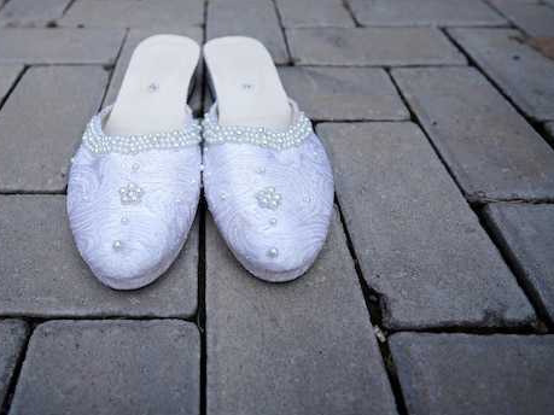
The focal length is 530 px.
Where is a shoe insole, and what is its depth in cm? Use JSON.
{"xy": [155, 87], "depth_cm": 46.5}
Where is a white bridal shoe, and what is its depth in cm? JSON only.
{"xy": [138, 170], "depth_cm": 37.4}
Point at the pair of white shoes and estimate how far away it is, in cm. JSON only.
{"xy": [169, 165], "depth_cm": 38.0}
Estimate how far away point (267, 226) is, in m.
0.344
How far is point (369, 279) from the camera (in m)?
0.360
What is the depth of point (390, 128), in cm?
48.6
